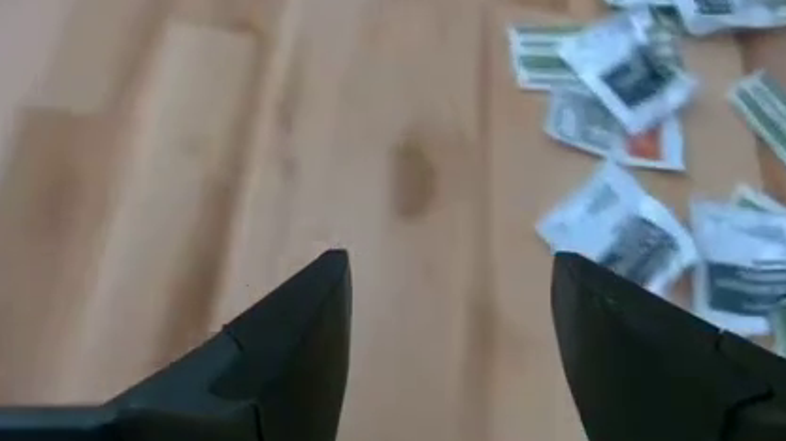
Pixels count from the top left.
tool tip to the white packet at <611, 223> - 153 millimeters
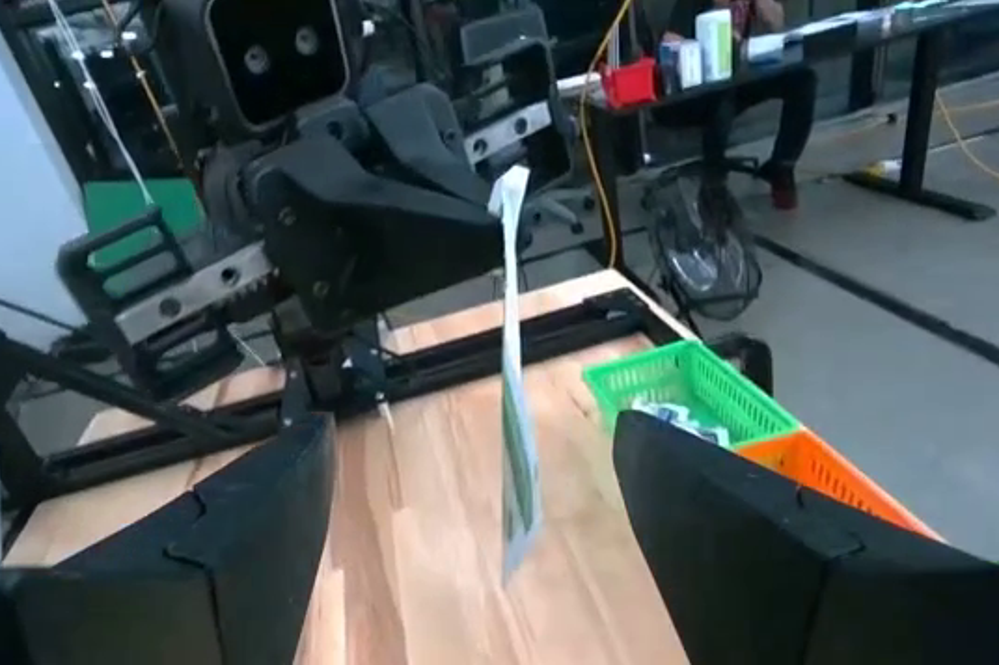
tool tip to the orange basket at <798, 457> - 415 millimeters
